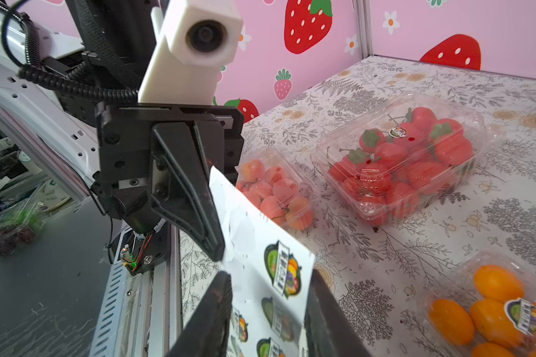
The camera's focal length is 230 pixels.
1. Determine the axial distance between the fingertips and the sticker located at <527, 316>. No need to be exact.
0.05 m
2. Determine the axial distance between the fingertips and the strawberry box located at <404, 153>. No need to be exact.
0.22 m
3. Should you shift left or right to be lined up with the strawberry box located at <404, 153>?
Right
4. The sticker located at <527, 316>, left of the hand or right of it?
Right
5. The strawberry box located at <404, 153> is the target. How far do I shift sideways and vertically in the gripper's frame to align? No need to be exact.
Right: 0.19 m, down: 0.05 m
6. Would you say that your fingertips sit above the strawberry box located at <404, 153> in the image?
No
